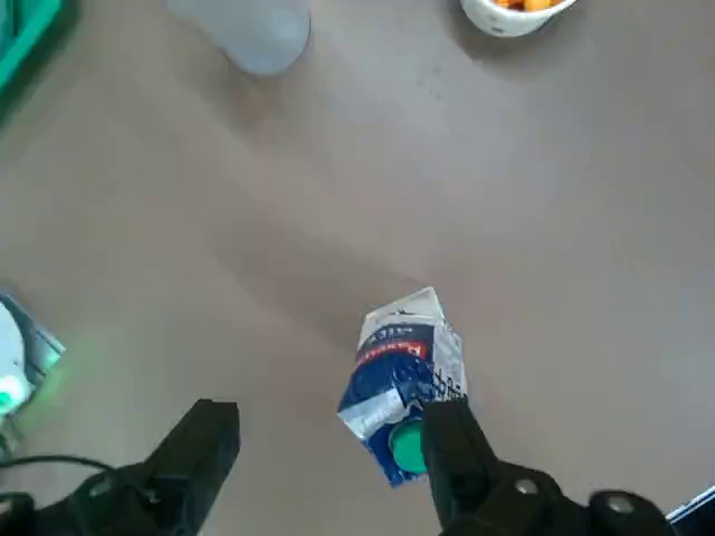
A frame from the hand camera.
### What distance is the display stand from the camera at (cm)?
I can't tell, because I don't see any display stand.

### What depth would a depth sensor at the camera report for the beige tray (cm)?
I don't see the beige tray anywhere in the frame.

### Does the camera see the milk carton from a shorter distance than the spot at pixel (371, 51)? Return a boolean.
true

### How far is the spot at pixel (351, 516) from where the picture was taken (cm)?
I'd say 49 cm.

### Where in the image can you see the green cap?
(408, 446)

